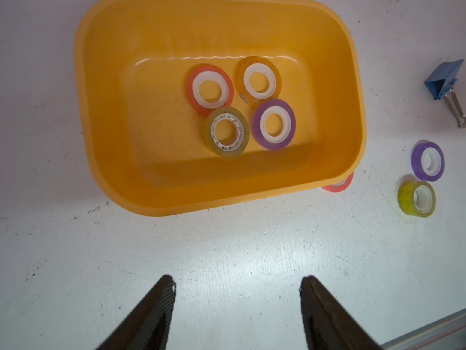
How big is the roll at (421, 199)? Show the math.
Physical span ≈ 4.8 cm
Opposite edges: (398, 199), (435, 199)
Apparent span = 435 - 398 = 37 px
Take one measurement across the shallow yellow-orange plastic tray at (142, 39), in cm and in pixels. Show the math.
Physical span ≈ 24.4 cm
Opposite edges: (80, 112), (359, 78)
Apparent span = √((359 - 80)² + (112 - 78)²) = 281 px
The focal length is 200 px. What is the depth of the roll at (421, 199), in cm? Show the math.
Depth = focal length · physical span / apparent span = 200 · 4.8 / 37 = 25.9 cm
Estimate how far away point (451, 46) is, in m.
0.322
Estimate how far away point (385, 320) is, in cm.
27.5
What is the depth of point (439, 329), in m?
0.296
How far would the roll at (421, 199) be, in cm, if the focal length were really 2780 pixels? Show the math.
Depth = focal length · physical span / apparent span = 2780 · 4.8 / 37 = 360.6 cm
